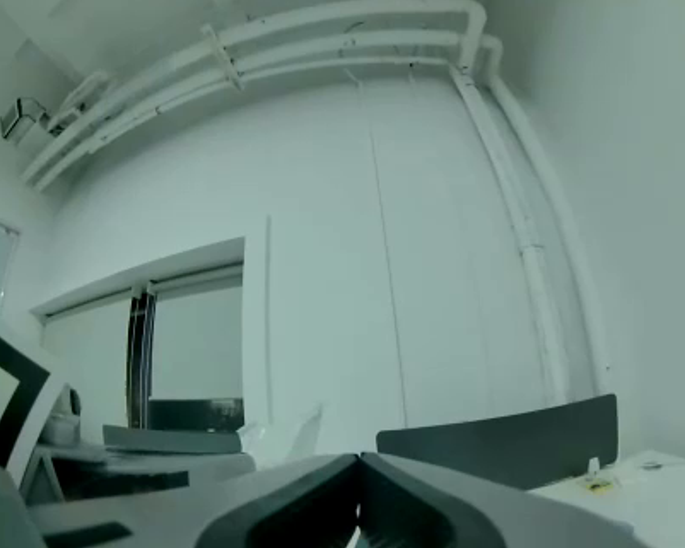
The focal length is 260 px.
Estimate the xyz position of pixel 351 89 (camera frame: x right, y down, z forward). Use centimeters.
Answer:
(3.2, -108.9, 142.1)

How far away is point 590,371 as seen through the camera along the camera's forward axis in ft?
2.202

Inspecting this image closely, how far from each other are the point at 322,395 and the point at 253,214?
823 millimetres

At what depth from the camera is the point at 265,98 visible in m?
1.528

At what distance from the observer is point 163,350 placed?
46.29 inches

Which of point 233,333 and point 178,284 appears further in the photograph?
point 178,284

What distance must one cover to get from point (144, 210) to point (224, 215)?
62.6 cm

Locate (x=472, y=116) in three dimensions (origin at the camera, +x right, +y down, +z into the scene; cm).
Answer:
(62.5, -82.1, 116.3)

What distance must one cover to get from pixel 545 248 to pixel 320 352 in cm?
98.4

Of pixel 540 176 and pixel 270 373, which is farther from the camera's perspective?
pixel 540 176

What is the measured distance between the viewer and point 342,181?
44.72 inches

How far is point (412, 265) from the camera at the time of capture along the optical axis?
93.5 cm

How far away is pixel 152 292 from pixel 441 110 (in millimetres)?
1830

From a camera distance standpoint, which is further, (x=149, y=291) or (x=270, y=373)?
(x=149, y=291)

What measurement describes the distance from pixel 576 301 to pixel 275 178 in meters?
1.394

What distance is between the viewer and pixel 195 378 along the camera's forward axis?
3.554 feet

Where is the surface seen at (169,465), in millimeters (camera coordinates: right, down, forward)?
(-83, 83, 88)

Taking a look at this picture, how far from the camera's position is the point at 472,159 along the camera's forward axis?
1.096m

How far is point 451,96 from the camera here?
4.260 ft

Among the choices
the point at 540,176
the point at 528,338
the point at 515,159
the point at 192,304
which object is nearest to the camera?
the point at 528,338

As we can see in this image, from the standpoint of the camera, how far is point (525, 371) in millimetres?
723

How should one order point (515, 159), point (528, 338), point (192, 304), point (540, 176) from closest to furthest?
1. point (528, 338)
2. point (540, 176)
3. point (515, 159)
4. point (192, 304)

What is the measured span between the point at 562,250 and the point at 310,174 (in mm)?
1137
